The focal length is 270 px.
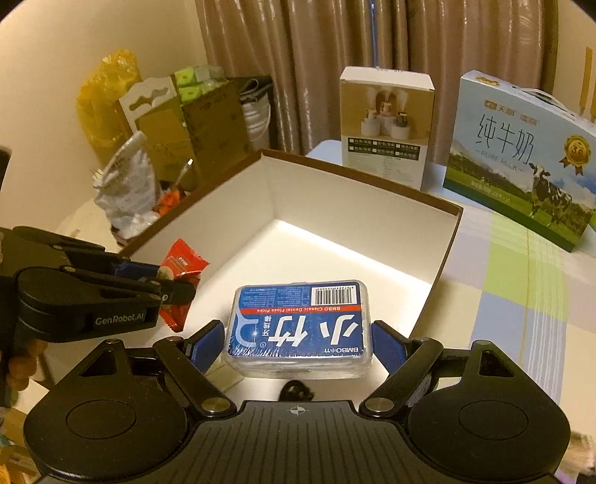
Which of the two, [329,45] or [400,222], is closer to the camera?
[400,222]

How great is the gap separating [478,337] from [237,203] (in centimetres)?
31.8

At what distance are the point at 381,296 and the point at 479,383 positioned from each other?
9.62 inches

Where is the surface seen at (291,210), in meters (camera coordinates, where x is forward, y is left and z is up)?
(0.367, 0.006, 0.062)

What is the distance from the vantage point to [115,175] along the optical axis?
2.544ft

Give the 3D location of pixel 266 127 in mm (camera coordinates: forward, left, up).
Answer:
(1265, 149, 642)

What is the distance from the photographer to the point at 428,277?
291 millimetres

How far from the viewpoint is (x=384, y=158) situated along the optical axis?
38.3 centimetres

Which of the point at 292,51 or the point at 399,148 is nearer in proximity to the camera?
the point at 399,148

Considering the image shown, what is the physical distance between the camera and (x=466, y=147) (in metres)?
0.34

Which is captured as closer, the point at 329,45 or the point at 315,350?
the point at 315,350

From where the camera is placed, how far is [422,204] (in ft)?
0.78

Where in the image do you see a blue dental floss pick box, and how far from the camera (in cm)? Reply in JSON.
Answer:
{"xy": [300, 328], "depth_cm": 12.9}

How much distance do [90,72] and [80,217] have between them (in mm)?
727

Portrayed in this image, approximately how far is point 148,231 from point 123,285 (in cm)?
12.9

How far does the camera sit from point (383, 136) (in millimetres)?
357

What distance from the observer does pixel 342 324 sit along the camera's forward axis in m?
0.13

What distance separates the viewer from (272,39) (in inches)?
41.64

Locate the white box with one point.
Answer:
[443,238]
